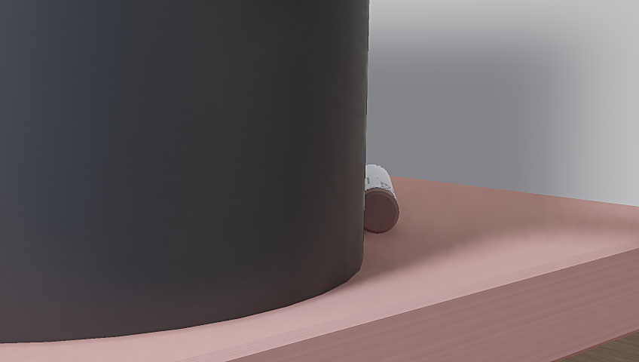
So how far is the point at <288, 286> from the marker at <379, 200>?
roughly 9.5 cm
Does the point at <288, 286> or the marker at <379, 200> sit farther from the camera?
the marker at <379, 200>
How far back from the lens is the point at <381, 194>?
roughly 34.6 cm
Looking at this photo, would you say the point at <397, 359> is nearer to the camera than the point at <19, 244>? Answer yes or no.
no
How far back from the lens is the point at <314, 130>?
roughly 25.9 cm
